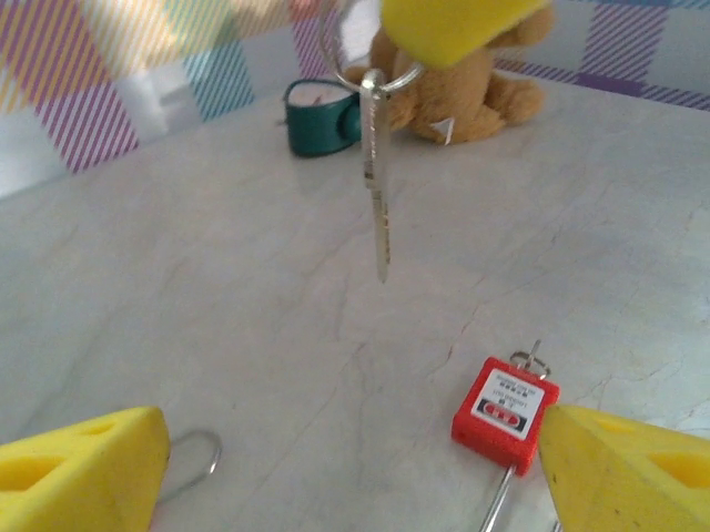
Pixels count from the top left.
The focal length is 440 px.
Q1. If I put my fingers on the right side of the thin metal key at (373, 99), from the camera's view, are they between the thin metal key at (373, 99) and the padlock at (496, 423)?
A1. yes

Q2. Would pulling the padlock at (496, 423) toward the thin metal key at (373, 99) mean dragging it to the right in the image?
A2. no

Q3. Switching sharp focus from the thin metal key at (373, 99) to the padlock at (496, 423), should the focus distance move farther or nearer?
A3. farther

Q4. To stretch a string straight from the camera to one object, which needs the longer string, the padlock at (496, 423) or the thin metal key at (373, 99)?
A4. the padlock

